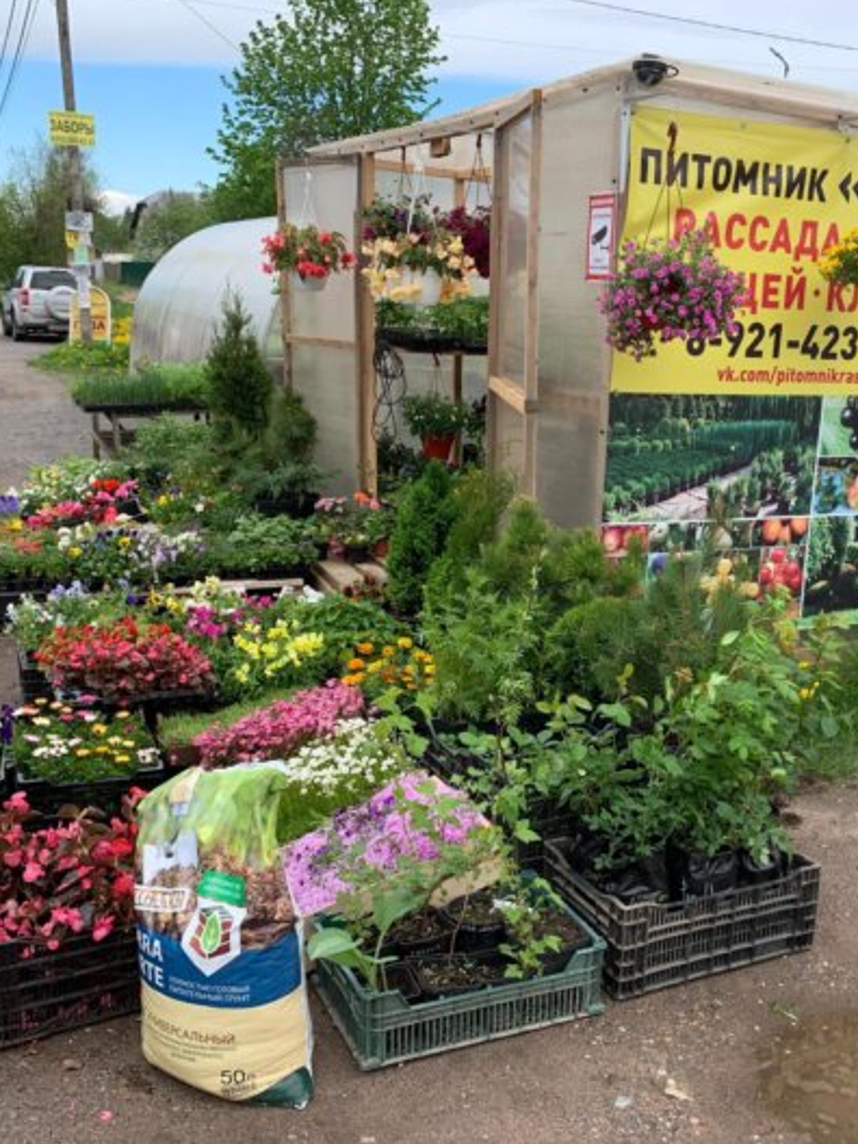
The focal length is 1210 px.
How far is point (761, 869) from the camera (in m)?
3.996
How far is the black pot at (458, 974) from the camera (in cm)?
354.1
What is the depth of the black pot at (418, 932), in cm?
359.6
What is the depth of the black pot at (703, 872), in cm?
388.5
